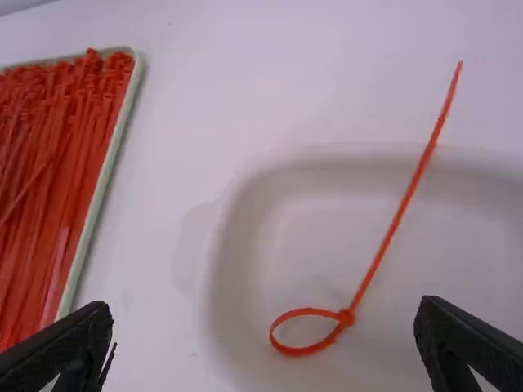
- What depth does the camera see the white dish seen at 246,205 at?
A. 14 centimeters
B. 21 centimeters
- B
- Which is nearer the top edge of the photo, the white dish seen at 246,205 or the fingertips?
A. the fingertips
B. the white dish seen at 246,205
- B
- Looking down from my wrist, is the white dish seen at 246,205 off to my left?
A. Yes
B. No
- A
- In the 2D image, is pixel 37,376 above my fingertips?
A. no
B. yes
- A
